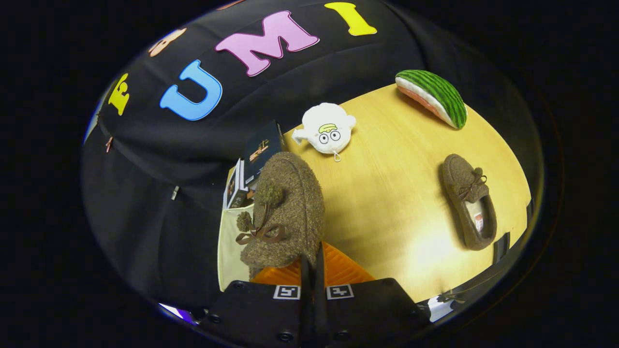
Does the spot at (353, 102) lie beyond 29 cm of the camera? Yep
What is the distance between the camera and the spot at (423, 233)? 25.8 cm
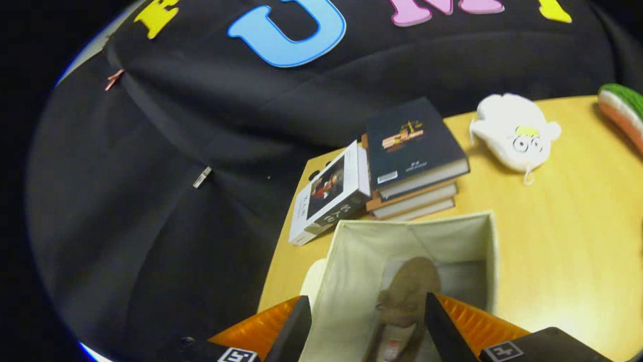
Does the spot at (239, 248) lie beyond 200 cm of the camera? Nope
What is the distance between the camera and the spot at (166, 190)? 79.7 cm
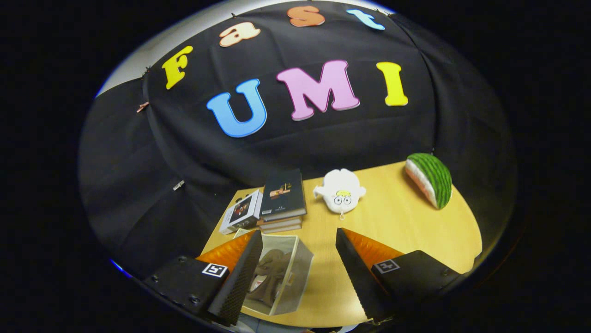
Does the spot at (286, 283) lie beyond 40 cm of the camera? Nope
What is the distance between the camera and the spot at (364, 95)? 62.4 cm
